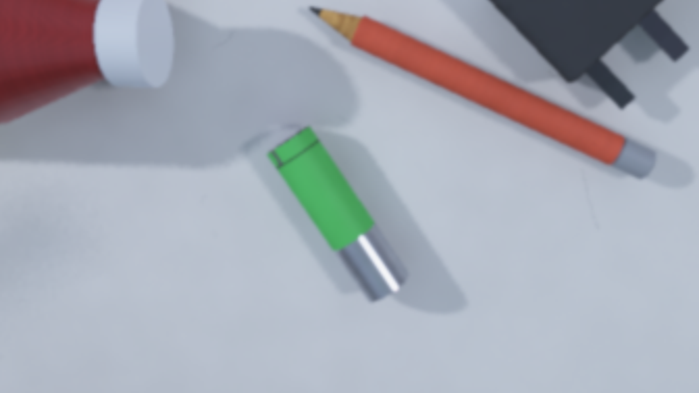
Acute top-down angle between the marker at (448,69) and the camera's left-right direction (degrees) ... 23 deg
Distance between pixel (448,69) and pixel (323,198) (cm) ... 6 cm
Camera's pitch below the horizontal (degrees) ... 72 deg
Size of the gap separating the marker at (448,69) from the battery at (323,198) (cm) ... 3 cm
